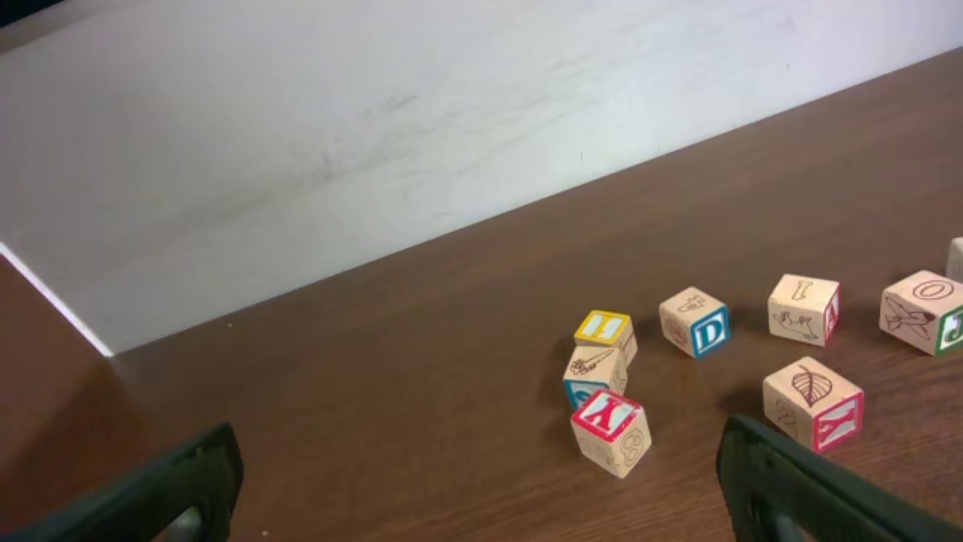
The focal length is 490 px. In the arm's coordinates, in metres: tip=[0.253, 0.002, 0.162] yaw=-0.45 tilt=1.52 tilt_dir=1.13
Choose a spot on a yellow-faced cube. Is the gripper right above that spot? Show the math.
Yellow-faced cube: at (604, 327)
Where the gripper would land: below the picture
Offset right in the picture ≈ 0.040 m
Offset up in the picture ≈ 0.205 m
Picture right, in the arm's axes = (cos(yaw), sin(yaw)) = (cos(-0.45), sin(-0.45)) = (0.900, -0.435)
Picture up, in the arm's axes = (-sin(yaw), cos(yaw)) = (0.435, 0.900)
Move = offset right × picture right + offset up × picture up = 0.040 × (0.900, -0.435) + 0.205 × (0.435, 0.900) = (0.125, 0.167) m
New position = tip + move = (0.253, 0.002) + (0.125, 0.167) = (0.378, 0.169) m
Length of the move = √(0.125² + 0.167²) = 0.209 m
Lined up (within 0.02 m)? 0.209 ≥ 0.02, so no
